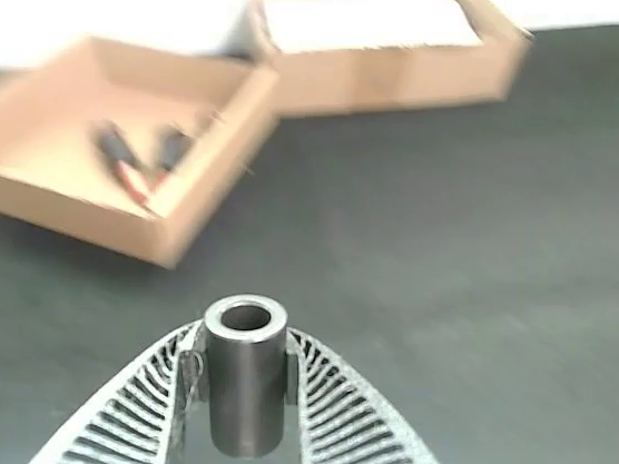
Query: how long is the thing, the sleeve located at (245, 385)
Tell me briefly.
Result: Approximately 0.041 m.
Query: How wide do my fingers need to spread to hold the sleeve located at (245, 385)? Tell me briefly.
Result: Just about 0.019 m.
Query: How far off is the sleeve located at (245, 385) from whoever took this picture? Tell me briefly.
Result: About 0.120 m.
